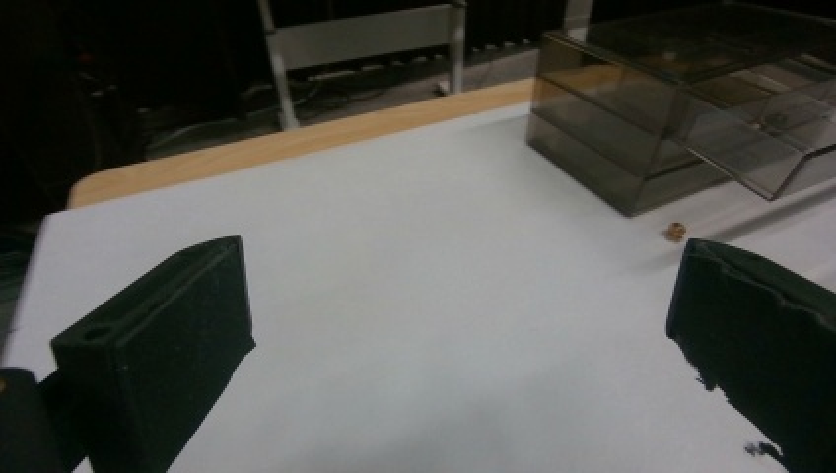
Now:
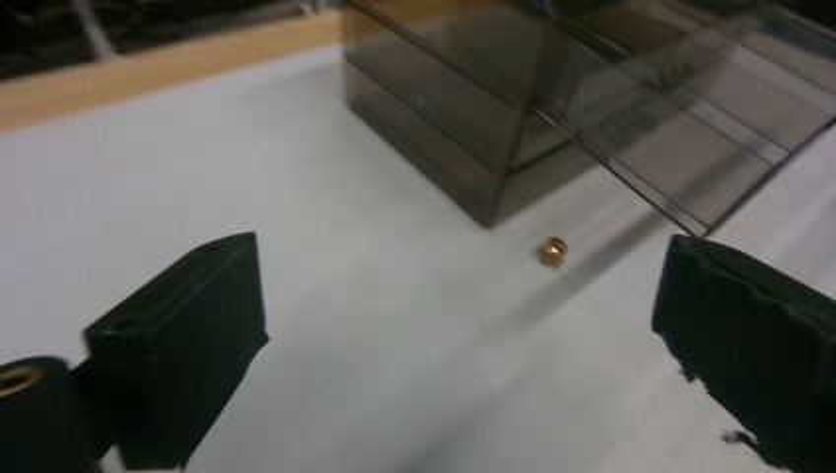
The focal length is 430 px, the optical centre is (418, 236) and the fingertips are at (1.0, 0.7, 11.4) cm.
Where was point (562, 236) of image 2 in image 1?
[684, 226]
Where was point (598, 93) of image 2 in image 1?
[710, 127]
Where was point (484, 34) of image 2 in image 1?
[635, 94]
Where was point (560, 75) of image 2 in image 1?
[684, 117]
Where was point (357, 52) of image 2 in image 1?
[540, 108]
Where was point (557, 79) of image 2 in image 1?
[682, 119]
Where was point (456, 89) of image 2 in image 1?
[614, 127]
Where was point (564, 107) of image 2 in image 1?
[686, 134]
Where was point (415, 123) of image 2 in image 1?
[579, 151]
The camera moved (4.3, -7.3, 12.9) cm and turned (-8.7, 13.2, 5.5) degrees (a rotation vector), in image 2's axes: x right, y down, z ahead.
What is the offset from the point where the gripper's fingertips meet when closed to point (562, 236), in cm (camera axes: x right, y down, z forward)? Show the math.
Match in image 1: (684, 226)
Lens distortion: small
Corrected for the turn = (684, 226) rotated by (8.7, -13.2, -5.5) degrees = (561, 145)
Disparity in y = 145 - 236 = -91 px
Pixels from centre = 145 - 236 = -91 px
Depth = (focal length * move down - pixels from centre * move ahead) / disparity = (430 * (-7.3) - (-91) * 12.9) / (-91) = (-3139 - (-1173.9)) / (-91) = -1965.1 / (-91) = 21.6 cm
Right of the camera = (x - centre x) * depth / focal length = (562 - 418) * 21.6 / 430 = 7.2 cm
Down from the camera = (y - centre y) * depth / focal length = (236 - 236) * 21.6 / 430 = 0.0 cm
Offset = (right, down, depth) - fingertips = (7.2, 0.0, 21.6) - (1.0, 0.7, 11.4) = (6.2, -0.7, 10.2) cm
Between the fingers? no
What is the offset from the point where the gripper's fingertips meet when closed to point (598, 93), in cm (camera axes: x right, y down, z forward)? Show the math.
Match in image 1: (710, 127)
Lens distortion: too large to triangulate
Depth ≈ 14.4 cm
Right of the camera = (x - centre x) * depth / focal length = (598 - 418) * 14.4 / 430 = 6.0 cm
Down from the camera = (y - centre y) * depth / focal length = (93 - 236) * 14.4 / 430 = -4.8 cm
Offset = (right, down, depth) - fingertips = (6.0, -4.8, 14.4) - (1.0, 0.7, 11.4) = (5.0, -5.5, 3.0) cm
Between the fingers? no
